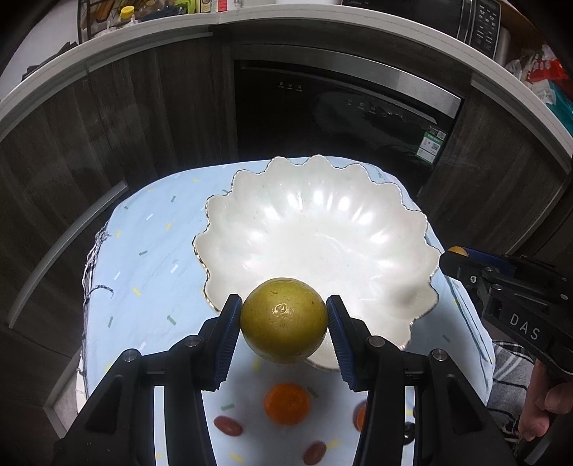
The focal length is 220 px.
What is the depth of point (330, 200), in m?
0.32
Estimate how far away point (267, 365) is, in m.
0.21
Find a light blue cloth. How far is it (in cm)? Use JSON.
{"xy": [150, 266], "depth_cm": 26.3}
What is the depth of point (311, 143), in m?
0.55
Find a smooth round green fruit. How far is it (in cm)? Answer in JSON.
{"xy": [283, 314], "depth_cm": 9.3}
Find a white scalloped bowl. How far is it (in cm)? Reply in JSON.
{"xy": [313, 222], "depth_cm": 31.7}
